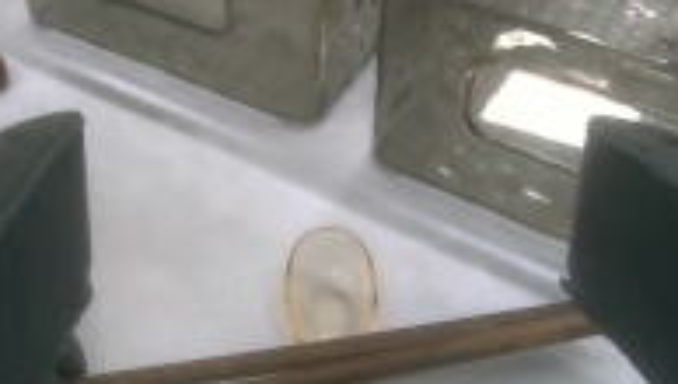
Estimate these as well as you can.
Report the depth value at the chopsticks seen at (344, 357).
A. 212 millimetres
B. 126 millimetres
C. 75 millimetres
A.
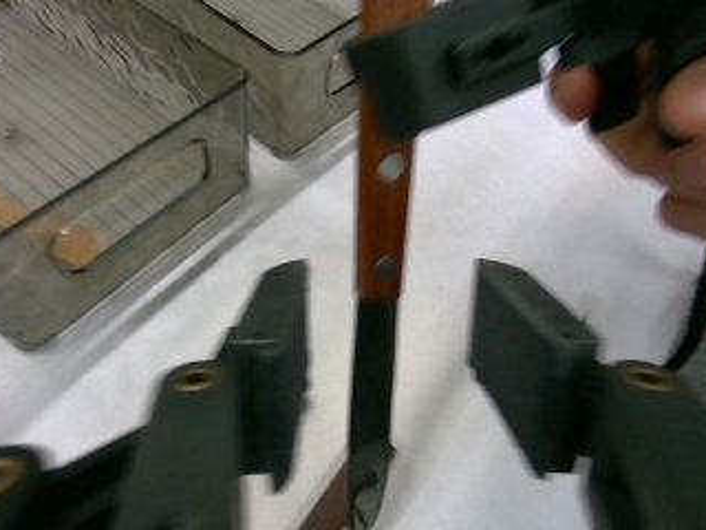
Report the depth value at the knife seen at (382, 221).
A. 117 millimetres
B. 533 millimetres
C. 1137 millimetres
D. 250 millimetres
A.
